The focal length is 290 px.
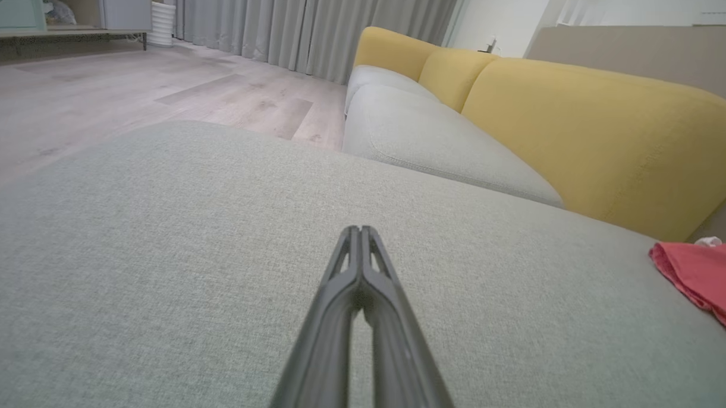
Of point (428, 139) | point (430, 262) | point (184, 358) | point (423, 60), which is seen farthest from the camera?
point (423, 60)

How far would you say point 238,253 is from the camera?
218 mm

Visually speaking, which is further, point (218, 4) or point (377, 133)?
point (218, 4)

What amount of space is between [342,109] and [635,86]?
76.63 inches

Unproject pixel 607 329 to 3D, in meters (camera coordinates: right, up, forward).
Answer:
(0.224, -0.115, 0.255)

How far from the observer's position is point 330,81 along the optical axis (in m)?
3.435

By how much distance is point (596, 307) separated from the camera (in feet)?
0.904

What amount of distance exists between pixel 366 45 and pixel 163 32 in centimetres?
185.1

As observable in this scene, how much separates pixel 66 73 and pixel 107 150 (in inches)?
71.44

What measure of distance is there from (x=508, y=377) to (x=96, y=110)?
1672 mm

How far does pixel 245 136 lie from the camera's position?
43.6 cm

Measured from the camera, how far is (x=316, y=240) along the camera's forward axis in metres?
0.253

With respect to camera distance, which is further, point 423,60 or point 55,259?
point 423,60

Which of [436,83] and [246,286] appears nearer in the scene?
[246,286]

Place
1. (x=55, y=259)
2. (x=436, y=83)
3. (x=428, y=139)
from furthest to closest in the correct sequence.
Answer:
(x=436, y=83) → (x=428, y=139) → (x=55, y=259)

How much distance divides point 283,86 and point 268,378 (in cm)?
273.8

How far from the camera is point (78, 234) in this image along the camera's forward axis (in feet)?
0.649

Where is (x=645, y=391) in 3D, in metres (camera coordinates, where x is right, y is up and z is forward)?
(0.223, -0.148, 0.212)

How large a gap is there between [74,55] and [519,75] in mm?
2558

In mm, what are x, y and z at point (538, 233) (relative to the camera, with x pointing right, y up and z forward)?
(229, -39, 377)

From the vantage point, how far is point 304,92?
2543mm

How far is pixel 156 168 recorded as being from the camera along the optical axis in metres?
0.294

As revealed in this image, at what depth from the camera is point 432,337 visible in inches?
8.02
